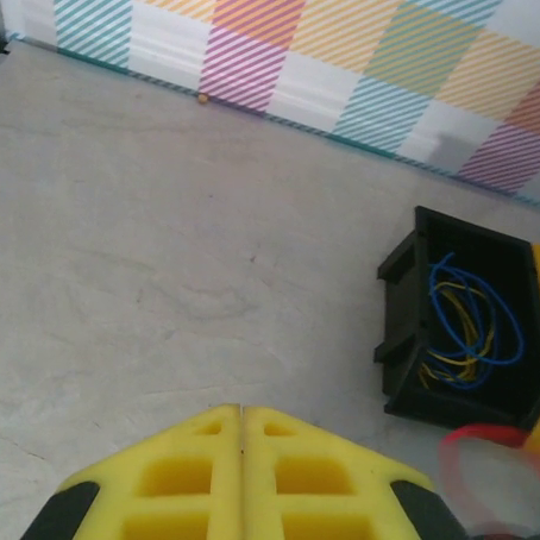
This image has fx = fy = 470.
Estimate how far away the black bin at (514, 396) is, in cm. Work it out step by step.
Physical size ≈ 17.7 cm
Edge pixels: (463, 424), (472, 225)
Size in the image = √((472 − 463)² + (424 − 225)²) = 199 px
Depth = focal length × physical size / size in the image = 470 × 17.7 / 199 = 41.8 cm
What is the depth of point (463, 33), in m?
0.468
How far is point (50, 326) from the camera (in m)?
0.369
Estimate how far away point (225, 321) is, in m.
0.408
